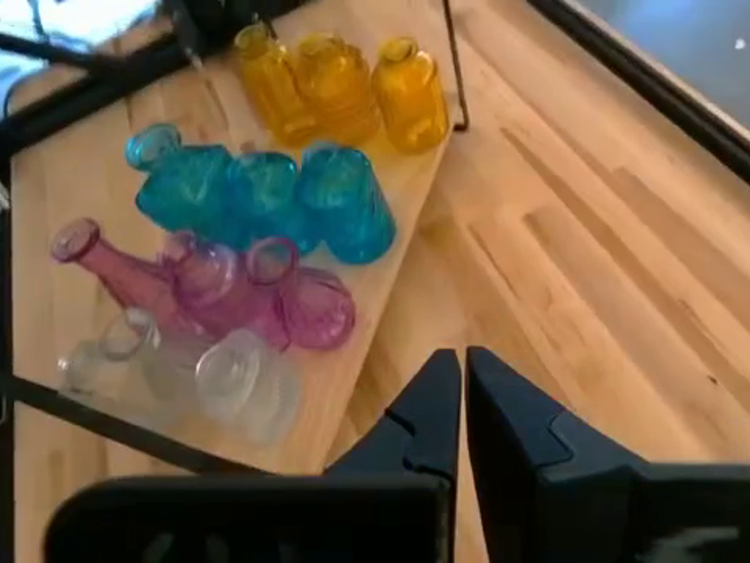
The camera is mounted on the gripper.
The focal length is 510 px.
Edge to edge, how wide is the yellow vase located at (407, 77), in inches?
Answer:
2.3 in
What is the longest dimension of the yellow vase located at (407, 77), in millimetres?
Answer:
It measures roughly 103 mm.
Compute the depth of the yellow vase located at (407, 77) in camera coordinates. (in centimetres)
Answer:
43.8 cm or so.
